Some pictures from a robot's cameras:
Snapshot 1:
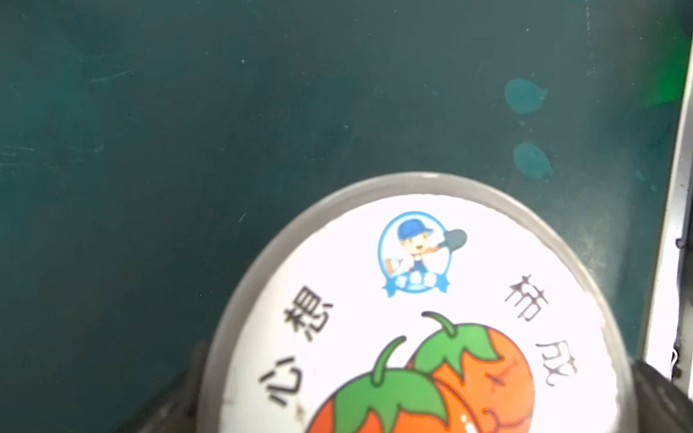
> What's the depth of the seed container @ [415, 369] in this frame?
8.6 centimeters.
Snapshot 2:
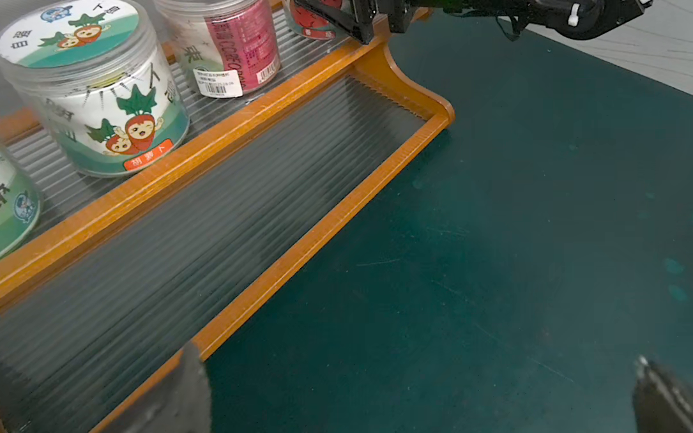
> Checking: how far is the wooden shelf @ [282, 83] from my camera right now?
Depth: 37.4 centimeters.
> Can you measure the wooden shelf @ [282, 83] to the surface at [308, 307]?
19.3 centimeters or so.
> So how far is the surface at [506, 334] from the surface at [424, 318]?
~7.6 centimeters
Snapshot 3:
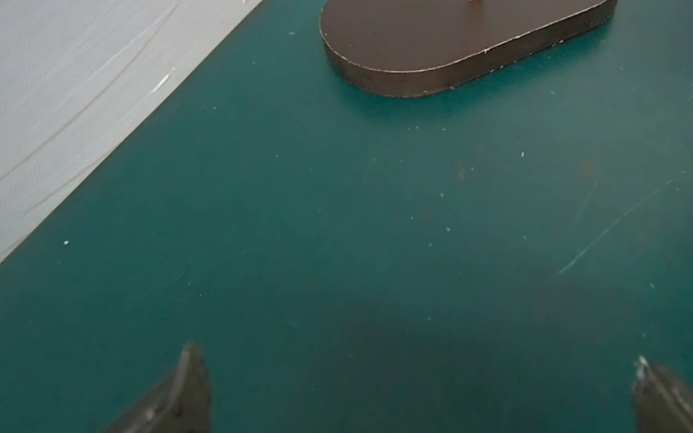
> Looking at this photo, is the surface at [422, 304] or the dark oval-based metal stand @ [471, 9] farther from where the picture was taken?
The dark oval-based metal stand @ [471, 9] is further.
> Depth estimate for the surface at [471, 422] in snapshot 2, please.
35.9 centimeters or so.
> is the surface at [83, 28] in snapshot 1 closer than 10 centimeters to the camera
no
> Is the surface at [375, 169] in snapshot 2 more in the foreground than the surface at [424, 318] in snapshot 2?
no
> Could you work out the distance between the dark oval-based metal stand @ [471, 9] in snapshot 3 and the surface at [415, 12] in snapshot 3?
They're about 3.6 centimeters apart.
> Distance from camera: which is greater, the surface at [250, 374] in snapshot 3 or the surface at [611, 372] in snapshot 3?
I'd go with the surface at [250, 374] in snapshot 3.
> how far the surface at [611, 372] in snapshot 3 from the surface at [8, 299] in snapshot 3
Around 25.1 centimeters, point to point.
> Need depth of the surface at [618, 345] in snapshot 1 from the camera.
8.2 centimeters.
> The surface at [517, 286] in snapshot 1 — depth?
Looks like 8.5 centimeters.
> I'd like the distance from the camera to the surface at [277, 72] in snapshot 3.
Close to 27.8 centimeters.
